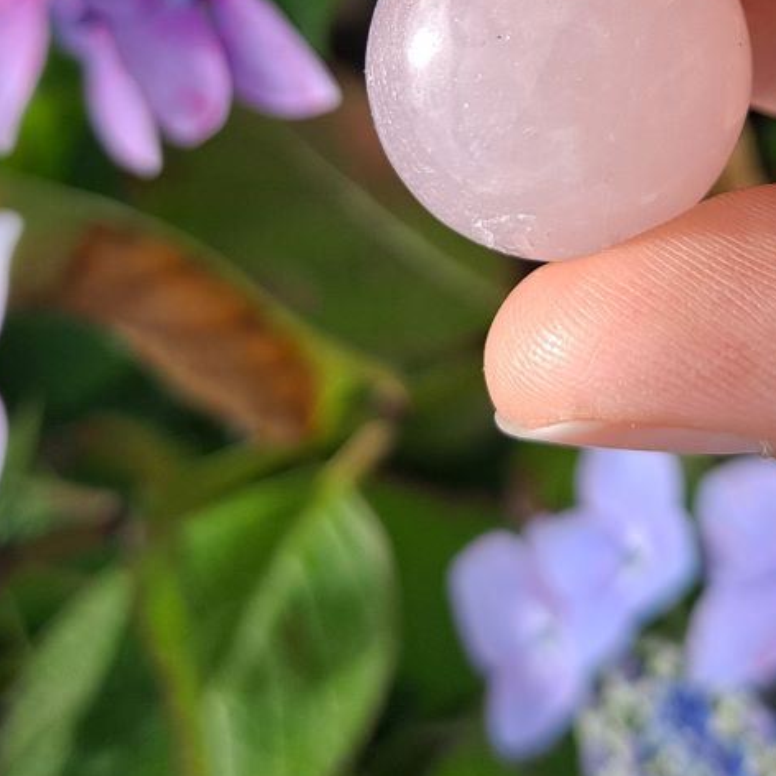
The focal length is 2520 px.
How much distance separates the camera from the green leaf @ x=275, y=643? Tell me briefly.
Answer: The camera depth at the green leaf @ x=275, y=643 is 25.6 cm.
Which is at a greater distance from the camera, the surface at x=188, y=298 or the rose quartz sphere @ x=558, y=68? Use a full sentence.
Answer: Of the surface at x=188, y=298 and the rose quartz sphere @ x=558, y=68, the one with the larger depth is the surface at x=188, y=298.
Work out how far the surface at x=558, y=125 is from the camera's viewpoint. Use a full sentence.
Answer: The estimated depth of the surface at x=558, y=125 from the camera is 17.8 cm.
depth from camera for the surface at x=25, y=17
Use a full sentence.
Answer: The distance from the camera to the surface at x=25, y=17 is 24.1 cm.
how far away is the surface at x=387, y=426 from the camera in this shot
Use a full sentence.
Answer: Relative to the camera, the surface at x=387, y=426 sits at a depth of 27.2 cm.
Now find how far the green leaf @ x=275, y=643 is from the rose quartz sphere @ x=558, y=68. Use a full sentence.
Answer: Going straight from the rose quartz sphere @ x=558, y=68 to the green leaf @ x=275, y=643 covers 10.1 cm.
